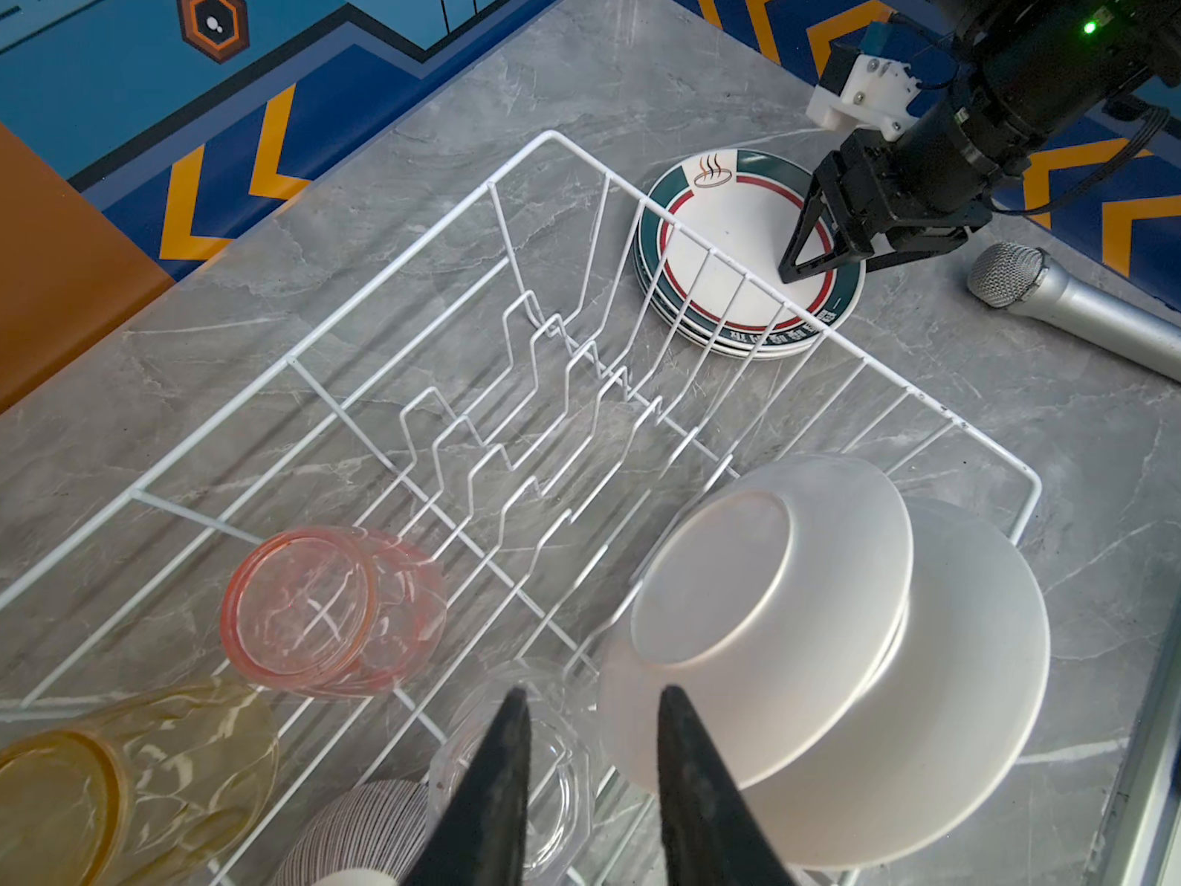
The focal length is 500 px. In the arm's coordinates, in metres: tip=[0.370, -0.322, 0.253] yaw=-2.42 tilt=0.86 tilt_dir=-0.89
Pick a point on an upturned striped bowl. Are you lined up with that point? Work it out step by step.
Upturned striped bowl: pixel (356, 829)
Where the gripper would land if it went straight down: (573, 676)
Offset right in the image ~ -0.102 m
Offset up in the image ~ -0.058 m
Image right, in the arm's axes = (cos(yaw), sin(yaw)) = (cos(-2.42), sin(-2.42)) = (-0.751, -0.661)
Image up, in the arm's axes = (-sin(yaw), cos(yaw)) = (0.661, -0.751)
Move = offset right * image right + offset up * image up = -0.102 * (-0.751, -0.661) + (-0.058) * (0.661, -0.751) = (0.038, 0.111) m
Target = tip + move = (0.370, -0.322) + (0.038, 0.111) = (0.408, -0.211) m
Distance to move = sqrt(0.038**2 + 0.111**2) = 0.117 m
Lined up (within 0.02 m)? 0.117 >= 0.02, so no
